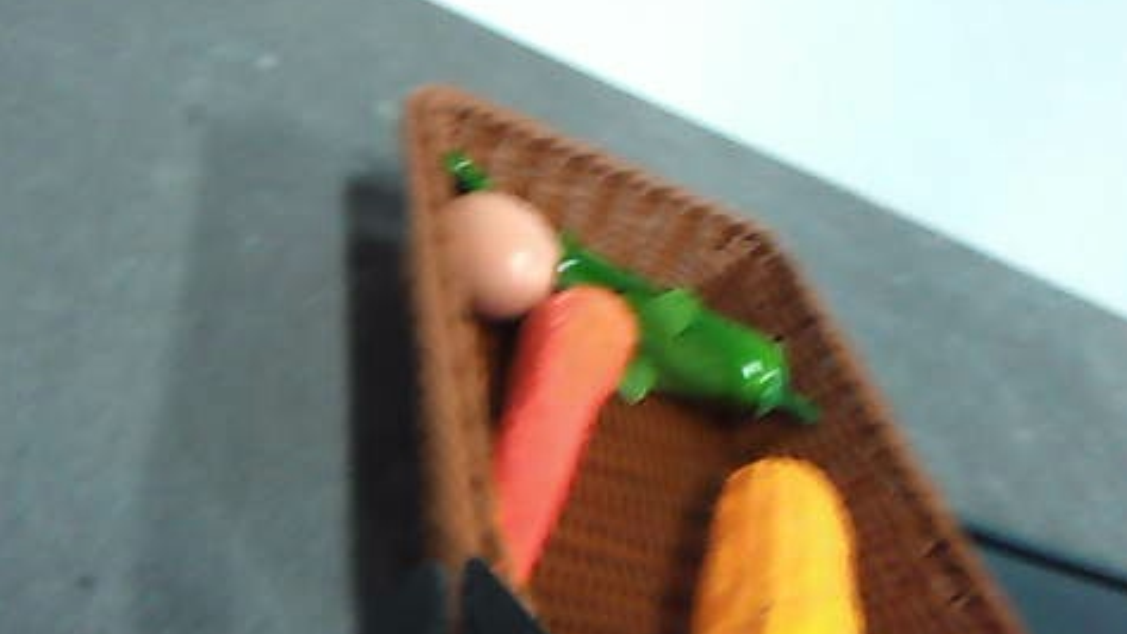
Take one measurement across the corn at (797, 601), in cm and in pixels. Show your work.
Physical size ~ 4.7 cm
Edge pixels: (694, 601), (858, 601)
Size in pixels = 858 - 694 = 164 px
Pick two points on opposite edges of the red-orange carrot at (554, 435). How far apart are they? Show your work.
Physical size ~ 2.8 cm
Edge pixels: (504, 413), (585, 449)
Size in pixels = sqrt((585 - 504)**2 + (449 - 413)**2) = 89 px
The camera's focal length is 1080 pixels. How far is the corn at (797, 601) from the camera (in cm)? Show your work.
Depth = focal length * physical size / size in pixels = 1080 * 4.7 / 164 = 31.0 cm
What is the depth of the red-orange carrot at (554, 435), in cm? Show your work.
Depth = focal length * physical size / size in pixels = 1080 * 2.8 / 89 = 34.0 cm
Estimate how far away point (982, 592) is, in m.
0.340
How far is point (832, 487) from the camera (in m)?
0.397
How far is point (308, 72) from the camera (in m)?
0.553
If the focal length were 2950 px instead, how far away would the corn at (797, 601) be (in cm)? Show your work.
Depth = focal length * physical size / size in pixels = 2950 * 4.7 / 164 = 84.5 cm
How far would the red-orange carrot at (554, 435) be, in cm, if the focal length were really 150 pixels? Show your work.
Depth = focal length * physical size / size in pixels = 150 * 2.8 / 89 = 4.7 cm
